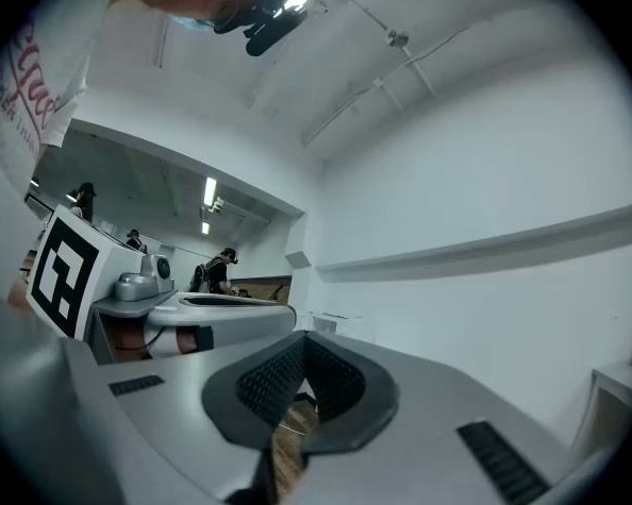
what depth is the point at x=365, y=282 at
No need to be exact.
5 ft
depth of the point at x=176, y=235 relative to the point at x=335, y=113, how much more
No need to be exact.
11 ft
I'm trying to figure out if the point at x=388, y=229 or the point at x=294, y=127 is closer to the camera. Which?
the point at x=388, y=229
depth of the point at x=398, y=205
No need to be exact.
4 ft
what is distance of the point at x=438, y=128 to the camera
No need to be exact.
3 ft
